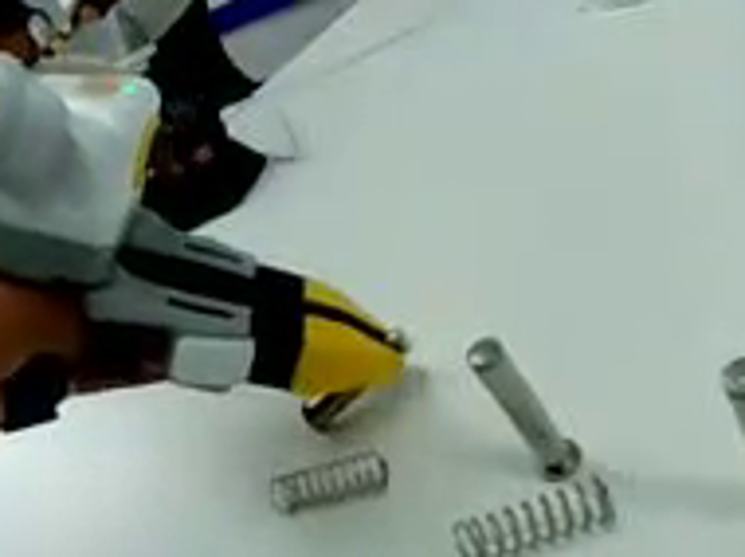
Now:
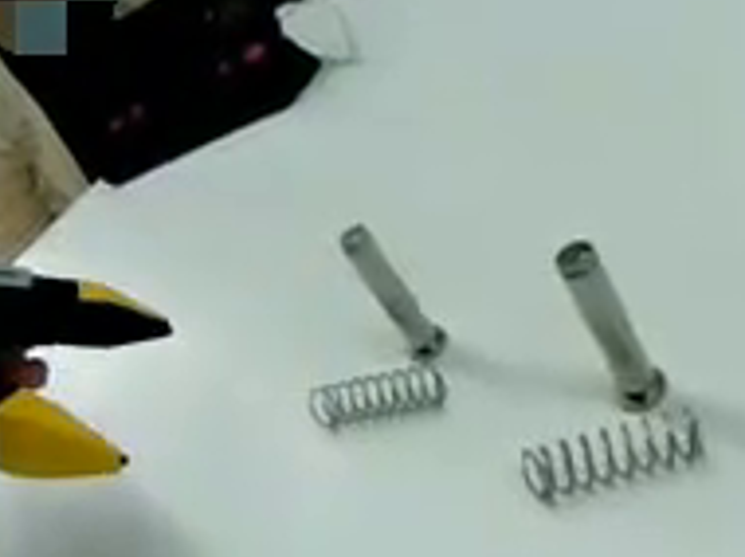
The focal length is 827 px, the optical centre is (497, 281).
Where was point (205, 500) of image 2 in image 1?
out of view
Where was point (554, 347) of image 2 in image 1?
[482, 428]
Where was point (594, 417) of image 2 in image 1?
[517, 490]
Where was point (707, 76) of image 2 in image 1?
[618, 158]
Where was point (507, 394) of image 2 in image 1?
[442, 473]
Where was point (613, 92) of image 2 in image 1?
[533, 179]
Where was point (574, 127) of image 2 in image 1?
[498, 216]
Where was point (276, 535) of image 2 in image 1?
out of view
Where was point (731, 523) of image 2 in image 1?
out of view
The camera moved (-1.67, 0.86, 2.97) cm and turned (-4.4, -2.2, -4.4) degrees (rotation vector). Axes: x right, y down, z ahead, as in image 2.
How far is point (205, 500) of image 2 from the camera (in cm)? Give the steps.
Same point in image 1: out of view, so can't triangulate
Depth by eye ≈ 30.6 cm
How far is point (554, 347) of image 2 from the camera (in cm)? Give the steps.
Same point in image 1: (482, 428)
Lens distortion: small
With the camera's turn undone = (482, 428) rotated by (4.4, 2.2, 4.4) degrees = (505, 363)
Disparity in x = 505 − 554 = -49 px
Pixels from centre = 505 − 497 = 8 px
Depth = (focal length × move right − pixels from centre × move ahead) / disparity = (827 × (-1.67) − 8 × 2.97) / (-49) = (-1381.09 − 23.76) / (-49) = -1404.85 / (-49) = 28.7 cm
